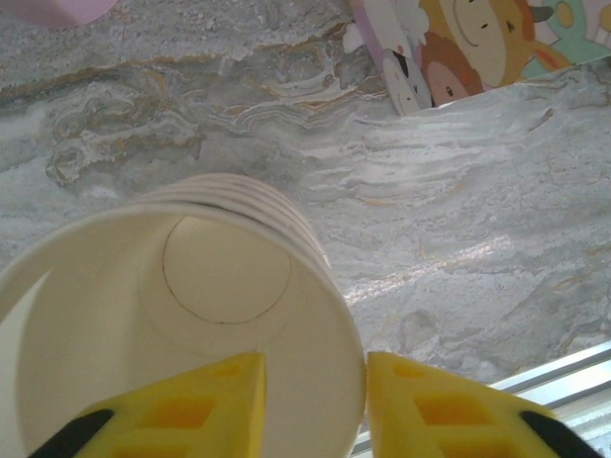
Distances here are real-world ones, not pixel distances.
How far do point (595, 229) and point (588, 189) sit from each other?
0.033 meters

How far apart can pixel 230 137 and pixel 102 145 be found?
0.279ft

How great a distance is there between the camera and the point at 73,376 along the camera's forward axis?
119 mm

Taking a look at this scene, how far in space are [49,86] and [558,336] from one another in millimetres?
423

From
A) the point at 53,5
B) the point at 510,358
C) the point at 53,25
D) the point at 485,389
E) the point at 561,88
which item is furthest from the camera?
the point at 510,358

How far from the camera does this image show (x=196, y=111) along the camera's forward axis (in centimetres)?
26.0

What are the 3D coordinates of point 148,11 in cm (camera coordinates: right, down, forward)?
(-10.1, -13.9, 24.6)

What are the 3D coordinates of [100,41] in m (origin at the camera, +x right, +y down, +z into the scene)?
(-0.131, -0.120, 0.247)

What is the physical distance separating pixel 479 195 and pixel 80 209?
286 millimetres

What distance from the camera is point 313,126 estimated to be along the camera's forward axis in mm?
268

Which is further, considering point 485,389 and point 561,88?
point 561,88

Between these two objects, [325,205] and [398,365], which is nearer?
[398,365]

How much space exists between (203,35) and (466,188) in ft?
0.697

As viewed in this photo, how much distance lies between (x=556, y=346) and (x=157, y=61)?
376 mm

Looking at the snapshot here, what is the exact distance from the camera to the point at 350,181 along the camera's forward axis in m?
0.278

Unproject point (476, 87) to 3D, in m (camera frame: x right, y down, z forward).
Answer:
(0.073, -0.060, 0.163)

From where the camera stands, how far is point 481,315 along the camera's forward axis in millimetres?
308

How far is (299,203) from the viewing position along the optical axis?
278 millimetres

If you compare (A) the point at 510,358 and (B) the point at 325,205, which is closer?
(B) the point at 325,205

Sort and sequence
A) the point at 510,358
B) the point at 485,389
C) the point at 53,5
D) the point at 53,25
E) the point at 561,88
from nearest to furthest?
the point at 485,389 < the point at 53,5 < the point at 53,25 < the point at 561,88 < the point at 510,358

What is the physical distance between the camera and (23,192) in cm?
26.1

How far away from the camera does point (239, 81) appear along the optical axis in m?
0.259

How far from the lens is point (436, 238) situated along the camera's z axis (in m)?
0.292
